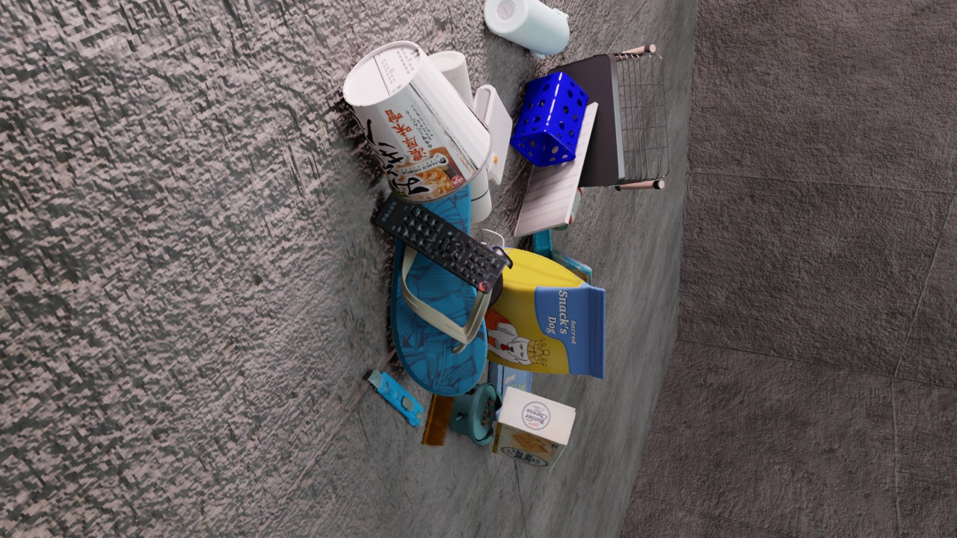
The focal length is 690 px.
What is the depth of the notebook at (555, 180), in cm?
111.8
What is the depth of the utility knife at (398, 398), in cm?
84.5
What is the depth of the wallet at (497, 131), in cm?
93.9
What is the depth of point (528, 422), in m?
1.03
